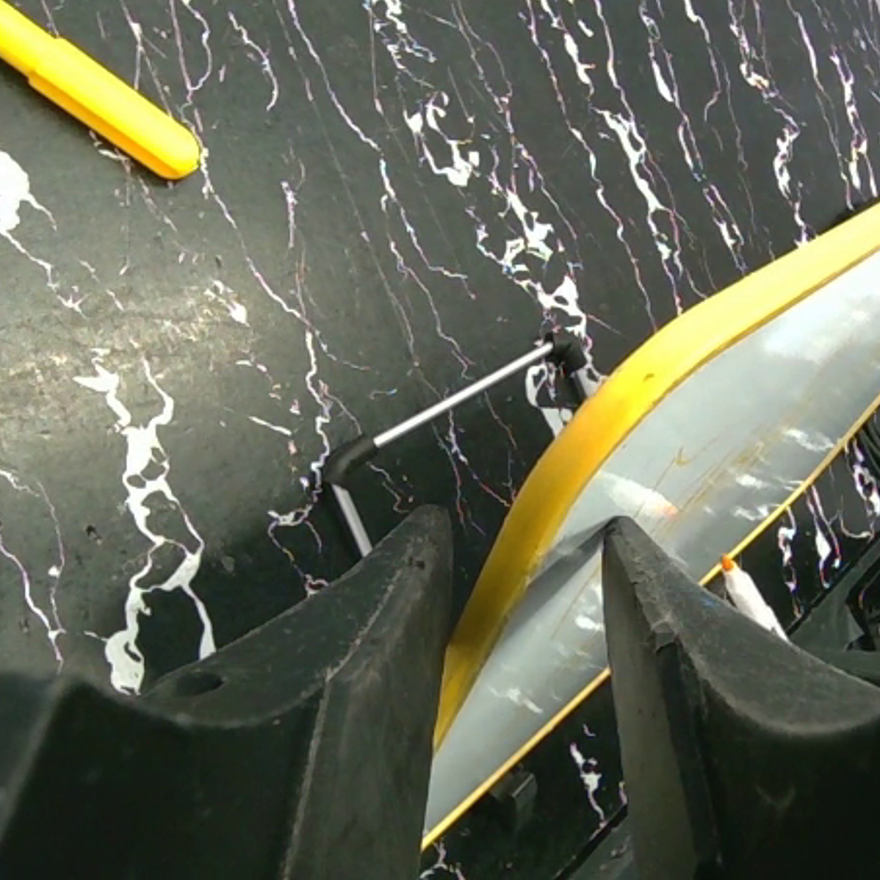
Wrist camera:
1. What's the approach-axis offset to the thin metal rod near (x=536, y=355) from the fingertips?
211 mm ahead.
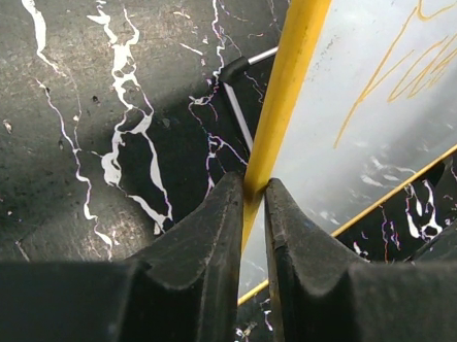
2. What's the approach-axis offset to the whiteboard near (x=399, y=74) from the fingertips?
24 mm ahead.
